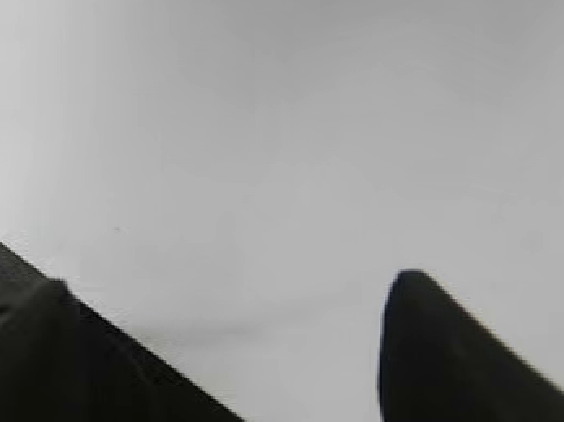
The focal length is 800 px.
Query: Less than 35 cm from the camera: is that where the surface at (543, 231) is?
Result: Yep
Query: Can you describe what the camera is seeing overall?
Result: Most of the view is a plain, pale grey surface with soft shading and a tiny dark speck. Dark shapes come in from the bottom left and bottom right, and a dark area with a slanted straight edge fills the lower left corner. Nothing else stands out.
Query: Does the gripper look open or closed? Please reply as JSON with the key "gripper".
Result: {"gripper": "open"}
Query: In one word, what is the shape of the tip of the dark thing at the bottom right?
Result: Rounded
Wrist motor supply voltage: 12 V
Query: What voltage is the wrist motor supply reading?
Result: 12 V
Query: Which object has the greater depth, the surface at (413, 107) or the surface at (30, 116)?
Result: The surface at (30, 116)
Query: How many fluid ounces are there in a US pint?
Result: 16 fluid ounces
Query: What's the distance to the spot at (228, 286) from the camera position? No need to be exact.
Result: Around 27 cm
